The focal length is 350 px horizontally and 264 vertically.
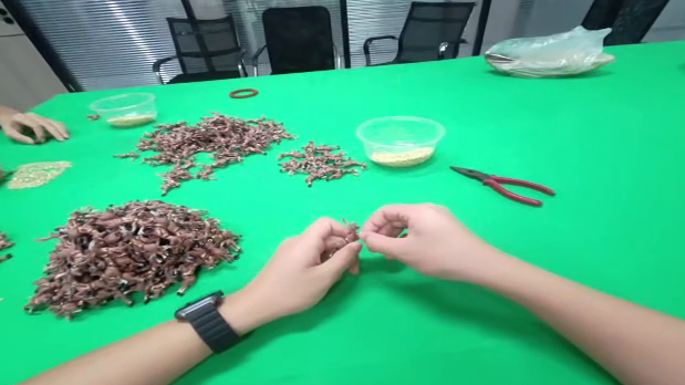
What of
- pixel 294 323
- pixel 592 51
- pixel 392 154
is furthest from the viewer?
pixel 592 51

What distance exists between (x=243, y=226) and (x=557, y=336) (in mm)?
367

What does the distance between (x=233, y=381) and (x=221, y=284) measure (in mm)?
129

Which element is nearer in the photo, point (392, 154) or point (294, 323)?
point (294, 323)

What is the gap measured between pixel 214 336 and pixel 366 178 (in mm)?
342

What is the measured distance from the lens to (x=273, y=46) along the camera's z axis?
85.56 inches

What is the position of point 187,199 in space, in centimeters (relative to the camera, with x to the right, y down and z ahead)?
(-23.4, 1.3, 52.5)

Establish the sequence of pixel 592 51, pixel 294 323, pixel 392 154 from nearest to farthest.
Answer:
pixel 294 323 → pixel 392 154 → pixel 592 51

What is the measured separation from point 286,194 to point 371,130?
0.654 ft

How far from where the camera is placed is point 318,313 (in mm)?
325

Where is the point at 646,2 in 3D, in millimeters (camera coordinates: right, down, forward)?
(1322, -1102, 1507)

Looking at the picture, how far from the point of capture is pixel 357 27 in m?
4.158

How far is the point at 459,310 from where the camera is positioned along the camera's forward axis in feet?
1.050

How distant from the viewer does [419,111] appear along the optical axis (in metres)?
0.779

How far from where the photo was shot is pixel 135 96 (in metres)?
0.809

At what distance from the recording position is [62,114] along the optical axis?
930mm

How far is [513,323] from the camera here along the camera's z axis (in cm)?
30.6

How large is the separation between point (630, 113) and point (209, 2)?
12.232 feet

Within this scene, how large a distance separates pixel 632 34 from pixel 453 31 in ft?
3.049

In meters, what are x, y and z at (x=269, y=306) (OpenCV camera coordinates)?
(-0.062, 0.128, 0.296)

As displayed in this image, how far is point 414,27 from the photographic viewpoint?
218.5 cm
